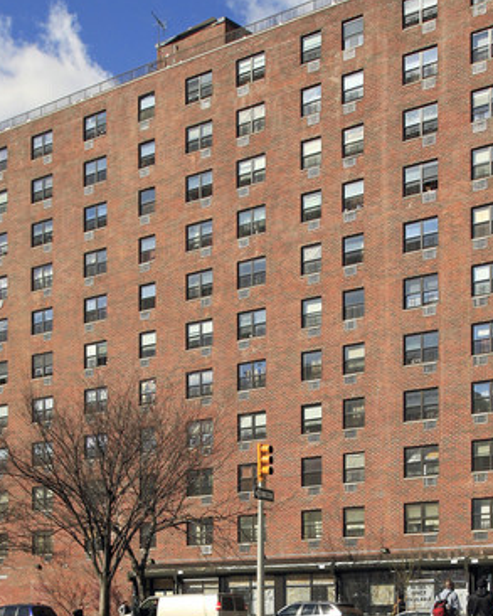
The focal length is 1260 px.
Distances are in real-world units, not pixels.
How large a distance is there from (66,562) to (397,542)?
70.2 ft

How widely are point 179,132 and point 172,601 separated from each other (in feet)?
98.4

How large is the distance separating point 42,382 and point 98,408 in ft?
40.1

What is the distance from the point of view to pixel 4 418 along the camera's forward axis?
73.6 metres

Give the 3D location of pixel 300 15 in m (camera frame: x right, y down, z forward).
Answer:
(2.72, -14.65, 63.58)

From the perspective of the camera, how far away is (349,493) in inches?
2272

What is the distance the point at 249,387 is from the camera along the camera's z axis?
62.1 metres

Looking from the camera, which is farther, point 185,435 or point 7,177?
point 7,177

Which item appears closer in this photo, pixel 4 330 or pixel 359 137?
pixel 359 137

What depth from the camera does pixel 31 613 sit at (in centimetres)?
5333

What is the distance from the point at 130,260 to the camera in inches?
2700

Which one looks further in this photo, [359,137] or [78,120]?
[78,120]

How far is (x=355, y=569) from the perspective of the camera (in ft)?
186

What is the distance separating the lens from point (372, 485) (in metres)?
56.9

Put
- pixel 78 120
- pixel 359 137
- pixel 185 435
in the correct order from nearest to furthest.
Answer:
pixel 185 435 < pixel 359 137 < pixel 78 120

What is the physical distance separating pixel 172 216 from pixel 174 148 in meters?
3.68

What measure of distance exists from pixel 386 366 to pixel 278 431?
6.74m

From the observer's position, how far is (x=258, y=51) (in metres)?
64.8

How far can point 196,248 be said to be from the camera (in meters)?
65.7

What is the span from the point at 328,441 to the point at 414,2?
21.0m

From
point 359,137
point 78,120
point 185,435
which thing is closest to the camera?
point 185,435

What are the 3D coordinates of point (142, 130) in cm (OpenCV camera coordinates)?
(-566, -966, 6934)

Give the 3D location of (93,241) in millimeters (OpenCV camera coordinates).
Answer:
(-8465, -3677, 70610)
